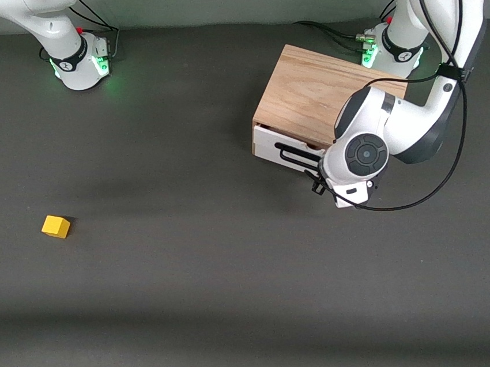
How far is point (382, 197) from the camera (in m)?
1.088
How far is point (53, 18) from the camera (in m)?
1.053
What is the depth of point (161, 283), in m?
1.034
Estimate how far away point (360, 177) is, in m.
0.622
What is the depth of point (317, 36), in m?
1.305
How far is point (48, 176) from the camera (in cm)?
116.1
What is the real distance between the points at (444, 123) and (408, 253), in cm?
50.6
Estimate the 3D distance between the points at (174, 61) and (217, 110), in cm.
24.2
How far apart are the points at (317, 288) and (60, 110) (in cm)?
98.4
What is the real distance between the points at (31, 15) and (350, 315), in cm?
115.7
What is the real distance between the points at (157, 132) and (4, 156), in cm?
49.2
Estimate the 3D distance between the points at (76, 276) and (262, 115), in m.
0.668
